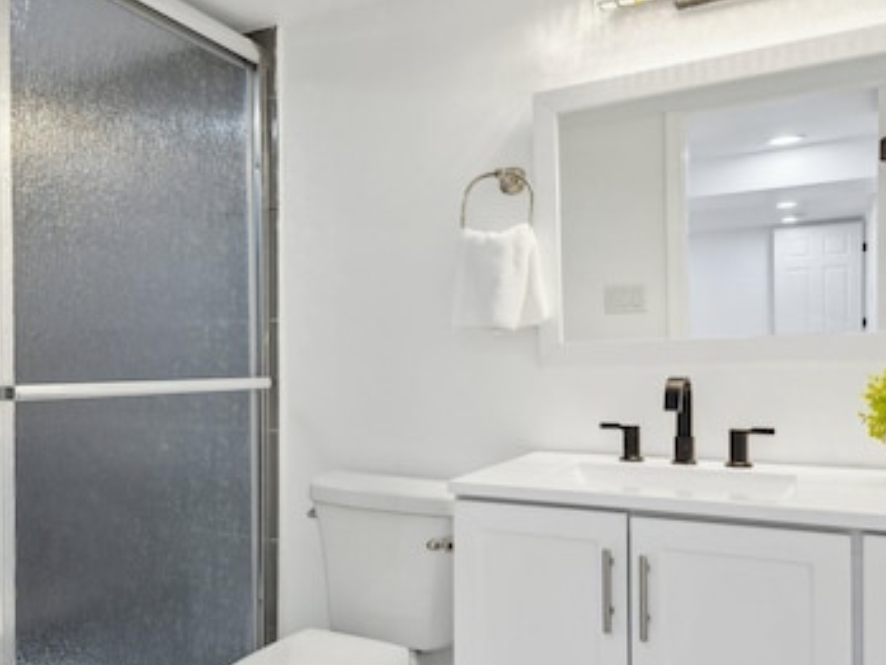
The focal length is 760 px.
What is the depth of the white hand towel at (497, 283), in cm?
183.9
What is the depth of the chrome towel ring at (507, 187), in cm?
190.8
